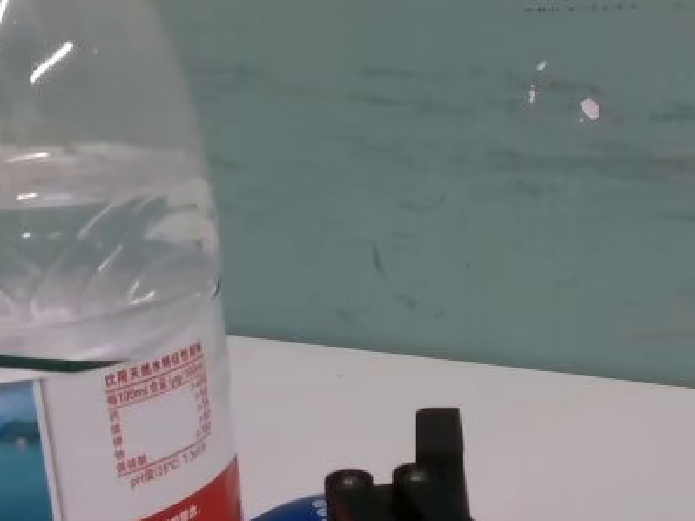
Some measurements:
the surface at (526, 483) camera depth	15.3 inches
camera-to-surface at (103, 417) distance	7.3 inches
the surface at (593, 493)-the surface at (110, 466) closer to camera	the surface at (110, 466)
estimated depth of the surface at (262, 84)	20.4 inches
